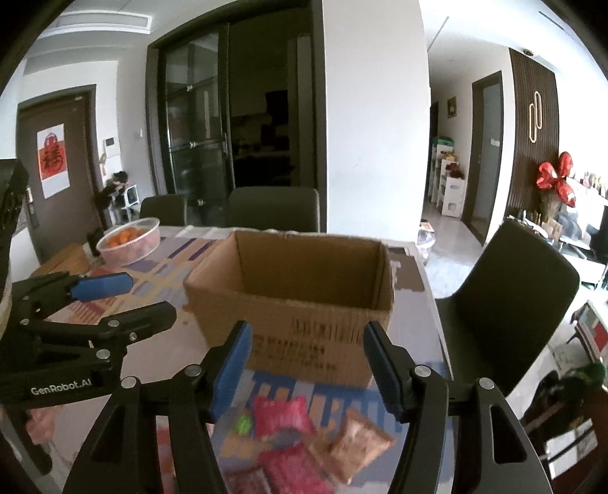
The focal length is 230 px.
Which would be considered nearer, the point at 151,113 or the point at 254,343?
the point at 254,343

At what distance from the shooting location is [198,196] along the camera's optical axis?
71.54 inches

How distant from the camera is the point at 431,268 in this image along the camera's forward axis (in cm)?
186.4

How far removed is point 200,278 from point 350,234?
1.304 m

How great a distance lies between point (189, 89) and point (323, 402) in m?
2.119

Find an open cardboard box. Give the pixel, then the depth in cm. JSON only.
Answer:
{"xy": [304, 327], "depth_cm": 22.4}

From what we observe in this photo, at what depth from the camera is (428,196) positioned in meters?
3.752

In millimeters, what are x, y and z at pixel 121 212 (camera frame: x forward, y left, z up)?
(1742, 1838, 489)

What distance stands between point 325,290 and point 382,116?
46.51 inches

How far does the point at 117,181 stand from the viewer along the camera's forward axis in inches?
63.28

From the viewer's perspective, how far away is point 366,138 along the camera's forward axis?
3.852 ft

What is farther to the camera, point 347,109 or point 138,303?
point 347,109

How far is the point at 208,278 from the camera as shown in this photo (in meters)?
0.293

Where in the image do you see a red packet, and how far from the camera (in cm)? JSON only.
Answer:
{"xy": [282, 416], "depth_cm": 22.1}

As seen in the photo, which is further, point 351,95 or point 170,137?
point 170,137

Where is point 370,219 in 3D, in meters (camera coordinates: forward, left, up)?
(1.413, -0.390, 0.261)

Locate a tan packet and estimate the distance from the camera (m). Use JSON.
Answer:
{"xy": [359, 445], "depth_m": 0.177}

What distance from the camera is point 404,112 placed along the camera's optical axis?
1.035m

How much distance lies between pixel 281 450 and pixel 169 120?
7.378ft

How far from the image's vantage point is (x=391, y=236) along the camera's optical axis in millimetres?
1431
